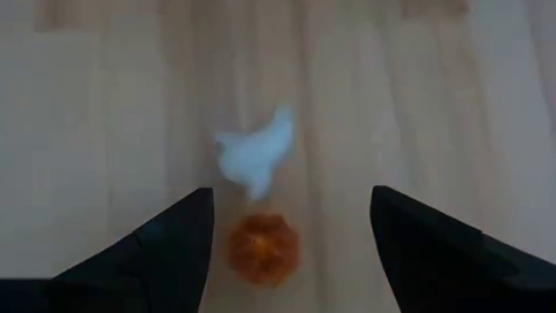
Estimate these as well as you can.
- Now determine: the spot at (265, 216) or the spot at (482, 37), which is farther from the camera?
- the spot at (482, 37)
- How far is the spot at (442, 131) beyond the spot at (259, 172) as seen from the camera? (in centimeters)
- 2cm
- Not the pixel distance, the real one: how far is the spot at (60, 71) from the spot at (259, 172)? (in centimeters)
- 8cm
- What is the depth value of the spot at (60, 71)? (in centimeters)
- 13cm
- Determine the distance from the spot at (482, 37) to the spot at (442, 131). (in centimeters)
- 4cm
